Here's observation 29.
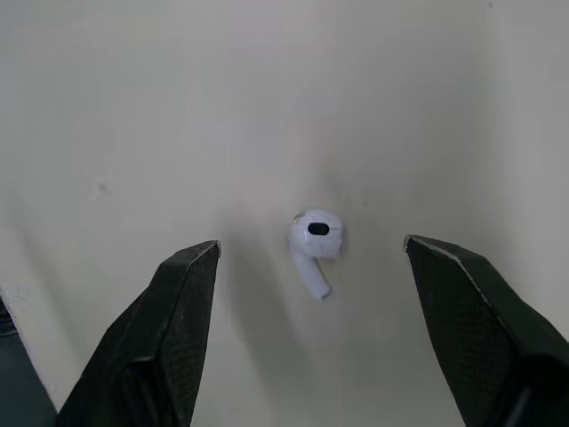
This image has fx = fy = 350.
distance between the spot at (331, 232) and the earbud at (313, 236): 0.006 m
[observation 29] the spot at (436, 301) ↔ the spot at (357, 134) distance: 0.053 m
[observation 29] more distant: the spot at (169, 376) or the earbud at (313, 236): the earbud at (313, 236)
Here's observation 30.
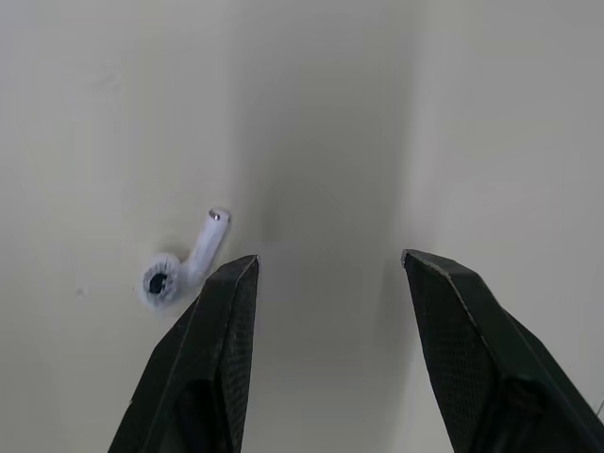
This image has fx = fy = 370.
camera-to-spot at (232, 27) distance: 0.097 m
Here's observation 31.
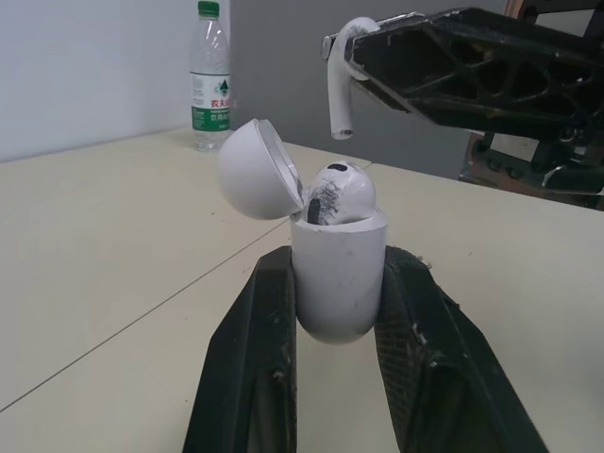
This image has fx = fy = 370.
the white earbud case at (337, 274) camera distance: 0.072 m
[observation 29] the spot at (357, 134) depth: 0.106 m
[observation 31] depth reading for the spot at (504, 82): 0.083 m
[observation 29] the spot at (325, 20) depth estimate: 0.100 m
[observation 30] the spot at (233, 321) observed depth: 0.070 m
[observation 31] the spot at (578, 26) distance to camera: 0.101 m
